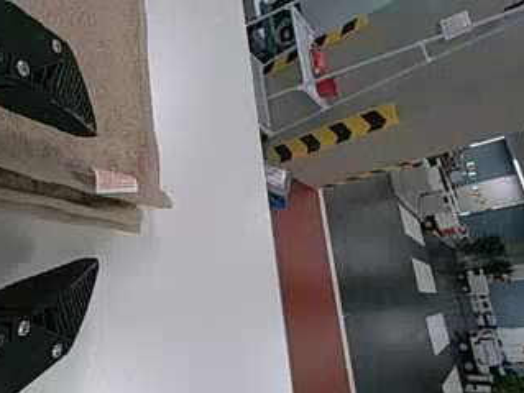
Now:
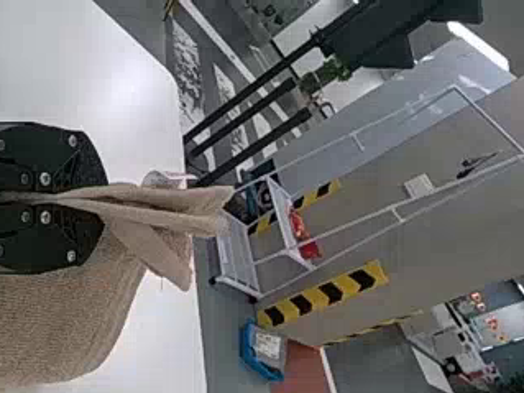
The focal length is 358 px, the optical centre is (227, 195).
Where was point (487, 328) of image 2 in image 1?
[471, 195]
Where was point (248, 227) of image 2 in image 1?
[265, 66]
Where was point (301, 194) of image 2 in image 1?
[324, 32]
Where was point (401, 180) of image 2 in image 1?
[437, 17]
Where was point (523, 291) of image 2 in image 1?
[516, 166]
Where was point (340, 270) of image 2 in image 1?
[353, 111]
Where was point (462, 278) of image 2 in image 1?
[470, 128]
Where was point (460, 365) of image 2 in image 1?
[437, 223]
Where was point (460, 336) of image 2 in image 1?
[445, 198]
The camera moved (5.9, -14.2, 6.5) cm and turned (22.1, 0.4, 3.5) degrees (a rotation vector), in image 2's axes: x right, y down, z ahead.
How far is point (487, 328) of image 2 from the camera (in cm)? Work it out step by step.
In image 1: (471, 195)
Lens distortion: small
With the camera's turn undone = (471, 195) rotated by (-22.1, -0.4, -3.5) degrees = (488, 323)
Disparity in y = 323 - 328 = -5 px, too small to triangulate
Estimated depth ≈ 1021.6 cm
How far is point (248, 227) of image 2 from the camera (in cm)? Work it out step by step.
In image 1: (265, 66)
Lens distortion: small
With the camera's turn undone = (265, 66) rotated by (-22.1, -0.4, -3.5) degrees = (257, 207)
Disparity in y = 207 - 227 = -20 px
Pixels from centre = 207 - 195 = 12 px
Depth = (focal length * move down - pixels from centre * move ahead) / disparity = (358 * (-14.2) - 12 * 6.5) / (-20) = (-5083.6 - 78) / (-20) = -5161.6 / (-20) = 258.1 cm
